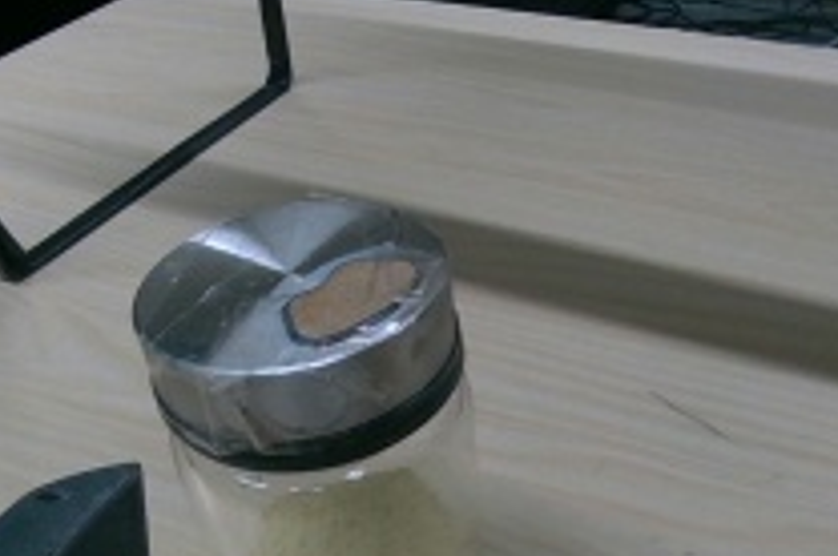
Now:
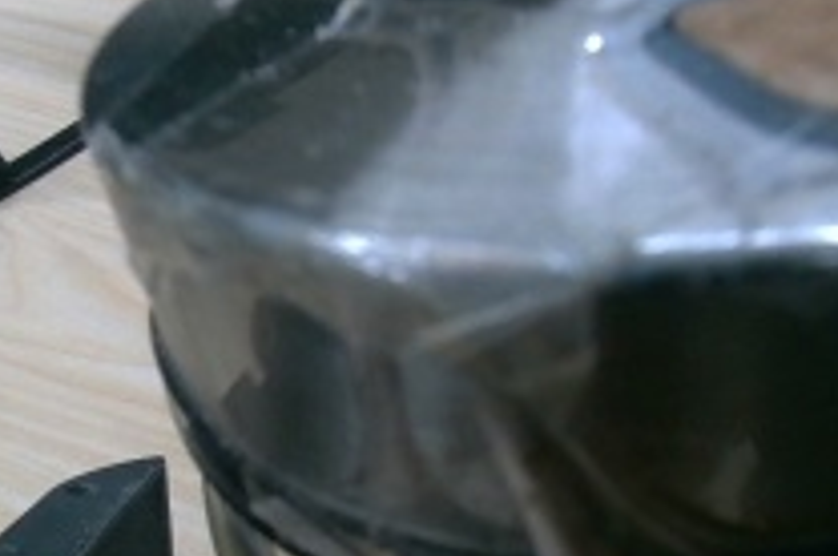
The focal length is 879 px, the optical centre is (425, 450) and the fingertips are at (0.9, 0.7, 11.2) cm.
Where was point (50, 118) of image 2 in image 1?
[54, 214]
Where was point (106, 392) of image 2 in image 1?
[108, 414]
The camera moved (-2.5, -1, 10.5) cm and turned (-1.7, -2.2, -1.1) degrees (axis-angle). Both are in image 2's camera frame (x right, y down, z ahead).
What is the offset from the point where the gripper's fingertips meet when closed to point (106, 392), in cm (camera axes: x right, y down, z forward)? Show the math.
In image 1: (108, 414)
Lens distortion: small
Without the rotation = (108, 414) rotated by (1.7, 2.2, 1.1) degrees = (146, 383)
Disparity in x = 146 - 106 = 40 px
Pixels from centre = 146 - 425 = -279 px
Depth = (focal length · move right - pixels from centre · move ahead) / disparity = (879 · (-2.5) - (-279) · 10.5) / 40 = (-2197.5 - (-2929.5)) / 40 = 732 / 40 = 18.3 cm
Right of the camera = (x - centre x) · depth / focal length = (106 - 425) · 18.3 / 879 = -6.6 cm
Down from the camera = (y - centre y) · depth / focal length = (392 - 450) · 18.3 / 879 = -1.2 cm
From the fingertips = (right, down, depth) - fingertips = (-6.6, -1.2, 18.3) - (0.9, 0.7, 11.2) = (-7.5, -1.9, 7.1) cm
Is that point where the fingertips would close? no
